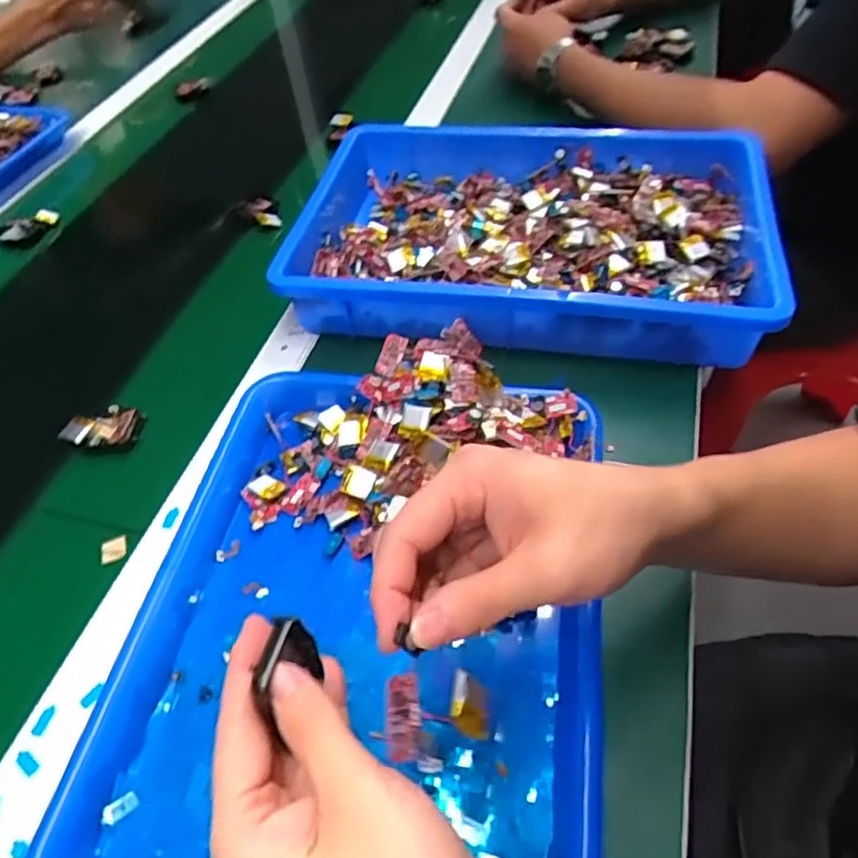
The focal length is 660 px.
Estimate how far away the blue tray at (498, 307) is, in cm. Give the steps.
Edge pixels: (266, 270), (794, 290)
Real size ≈ 45.3 cm
Apparent size = √((794 − 266)² + (290 − 270)²) = 528 px
Distance from the camera = focal length × real size / apparent size = 660 × 45.3 / 528 = 56.6 cm
